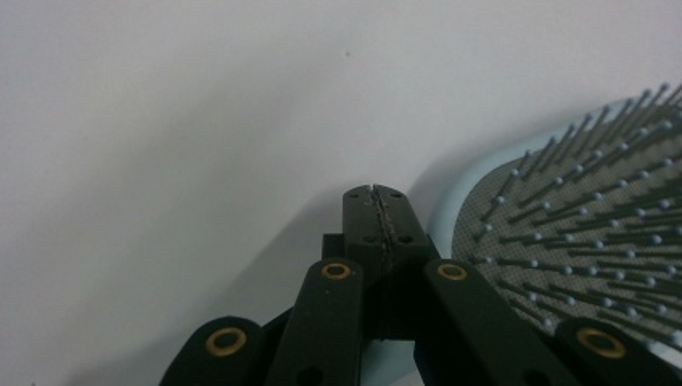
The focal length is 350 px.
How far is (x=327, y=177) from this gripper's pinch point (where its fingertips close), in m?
0.019

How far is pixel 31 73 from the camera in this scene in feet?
0.394

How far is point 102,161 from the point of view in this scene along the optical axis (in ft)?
0.374

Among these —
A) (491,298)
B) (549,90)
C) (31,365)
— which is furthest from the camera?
(549,90)

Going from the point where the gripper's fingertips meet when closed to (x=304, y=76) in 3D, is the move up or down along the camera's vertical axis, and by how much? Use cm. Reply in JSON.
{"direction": "up", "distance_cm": 5.0}

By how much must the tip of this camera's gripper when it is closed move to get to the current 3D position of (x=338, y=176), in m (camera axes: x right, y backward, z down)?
(-0.010, -0.005, -0.013)

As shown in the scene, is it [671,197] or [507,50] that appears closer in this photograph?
[671,197]

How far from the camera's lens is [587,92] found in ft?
0.440

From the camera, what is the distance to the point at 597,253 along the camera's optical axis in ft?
0.323

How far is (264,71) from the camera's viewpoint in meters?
0.126

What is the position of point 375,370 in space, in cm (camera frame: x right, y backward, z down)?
(0.8, -8.5, 4.4)

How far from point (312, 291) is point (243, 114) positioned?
78 millimetres

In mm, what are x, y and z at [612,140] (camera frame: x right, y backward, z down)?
(88, -112, -17)

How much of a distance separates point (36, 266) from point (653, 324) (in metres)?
0.179

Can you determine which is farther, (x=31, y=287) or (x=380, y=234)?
(x=31, y=287)

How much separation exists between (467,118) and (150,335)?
126mm

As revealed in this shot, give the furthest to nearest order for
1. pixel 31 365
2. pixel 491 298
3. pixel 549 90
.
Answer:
1. pixel 549 90
2. pixel 31 365
3. pixel 491 298

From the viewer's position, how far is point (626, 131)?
11.5cm

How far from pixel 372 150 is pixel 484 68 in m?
0.057

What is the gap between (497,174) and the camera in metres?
0.105

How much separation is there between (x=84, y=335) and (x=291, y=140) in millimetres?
85

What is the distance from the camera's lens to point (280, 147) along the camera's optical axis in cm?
11.9

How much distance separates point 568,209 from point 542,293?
0.092 feet

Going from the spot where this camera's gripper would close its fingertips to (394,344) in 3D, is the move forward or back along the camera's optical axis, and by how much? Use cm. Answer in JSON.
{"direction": "back", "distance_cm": 2.8}

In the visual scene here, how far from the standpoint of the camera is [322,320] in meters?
0.058

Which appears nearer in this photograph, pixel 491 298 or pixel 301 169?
pixel 491 298

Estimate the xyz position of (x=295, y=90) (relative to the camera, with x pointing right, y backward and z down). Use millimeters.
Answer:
(-16, -125, -37)
